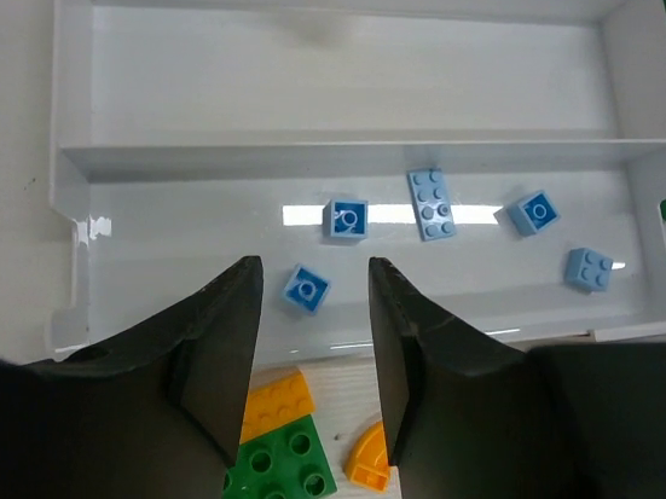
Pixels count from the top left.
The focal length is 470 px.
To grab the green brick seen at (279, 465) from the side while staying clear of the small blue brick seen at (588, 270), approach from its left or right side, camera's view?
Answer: left
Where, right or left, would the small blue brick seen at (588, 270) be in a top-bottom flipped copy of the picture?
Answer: right
